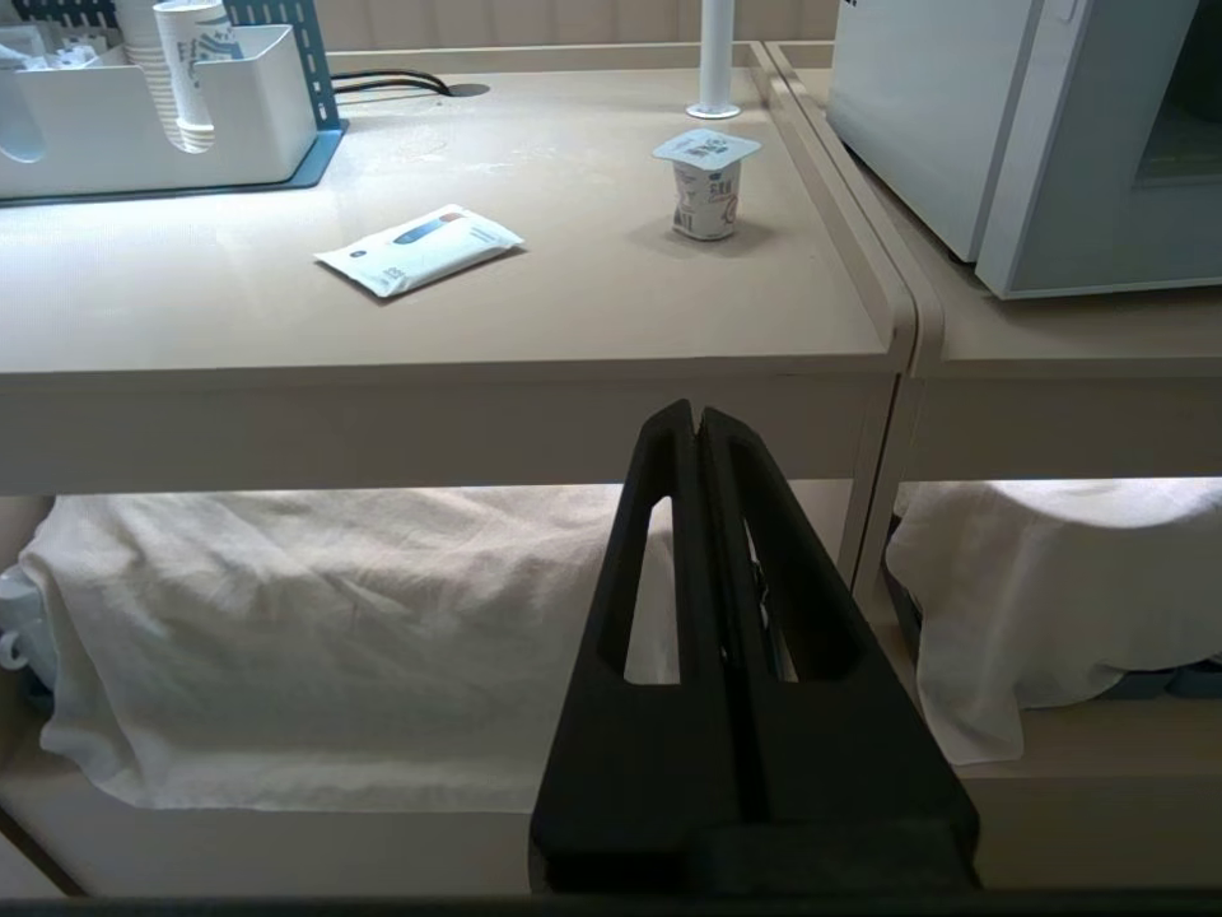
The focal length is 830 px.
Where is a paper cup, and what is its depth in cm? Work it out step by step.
Pixel: (705, 212)
Opposite edges: (705, 240), (707, 171)
Size in pixels = sqrt((707 - 705)**2 + (240 - 171)**2) = 69 px
True size ~ 4.9 cm
Depth = focal length * true size / size in pixels = 830 * 4.9 / 69 = 58.9 cm
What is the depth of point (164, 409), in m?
0.509
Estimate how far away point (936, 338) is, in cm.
48.2
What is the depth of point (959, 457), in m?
0.543
